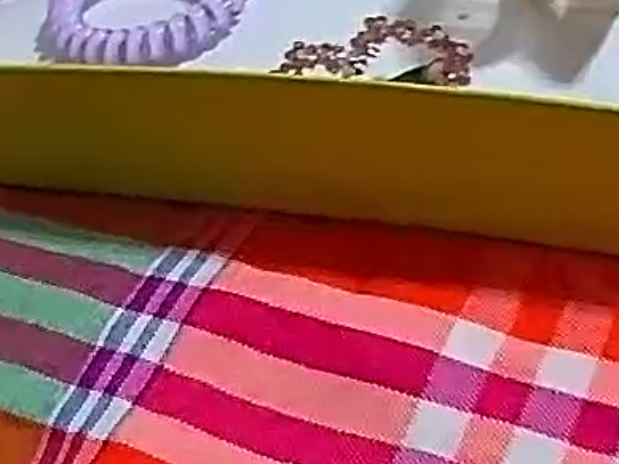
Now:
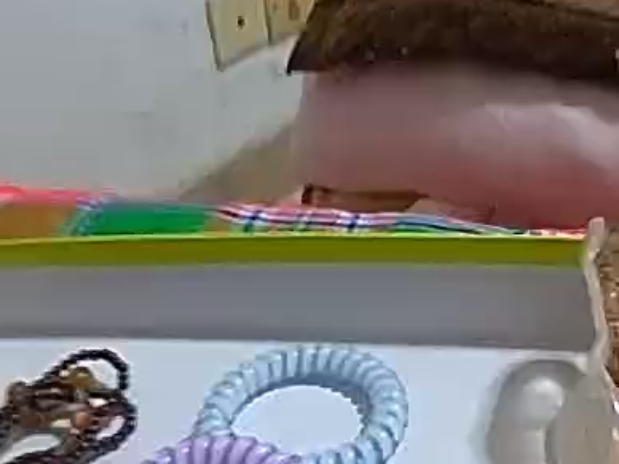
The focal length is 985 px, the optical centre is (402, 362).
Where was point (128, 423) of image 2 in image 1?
out of view
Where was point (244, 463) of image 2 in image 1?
out of view
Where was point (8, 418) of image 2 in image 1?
out of view
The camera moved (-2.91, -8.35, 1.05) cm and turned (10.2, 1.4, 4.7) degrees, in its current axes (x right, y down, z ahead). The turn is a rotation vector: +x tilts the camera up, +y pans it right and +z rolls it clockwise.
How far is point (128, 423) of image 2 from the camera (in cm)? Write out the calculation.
Match in image 1: out of view, so can't triangulate
Depth ~ 26.0 cm
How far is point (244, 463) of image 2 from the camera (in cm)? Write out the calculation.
Match in image 1: out of view, so can't triangulate
Depth ~ 23.2 cm
